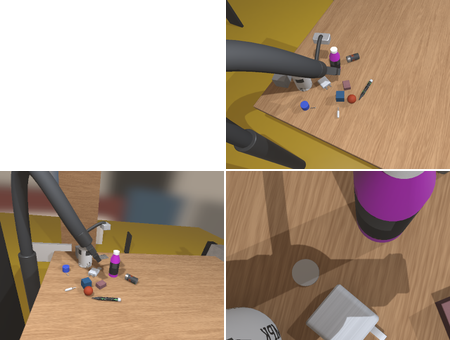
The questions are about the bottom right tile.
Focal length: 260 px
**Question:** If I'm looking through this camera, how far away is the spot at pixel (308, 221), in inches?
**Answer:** 10.1

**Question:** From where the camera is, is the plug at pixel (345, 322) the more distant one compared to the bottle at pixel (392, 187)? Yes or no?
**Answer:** yes

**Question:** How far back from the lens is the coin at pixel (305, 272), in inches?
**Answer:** 9.8

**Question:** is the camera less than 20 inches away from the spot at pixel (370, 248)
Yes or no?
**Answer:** yes

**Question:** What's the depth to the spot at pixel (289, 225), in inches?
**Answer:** 10.1

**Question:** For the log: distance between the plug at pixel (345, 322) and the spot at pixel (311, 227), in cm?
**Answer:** 9.4

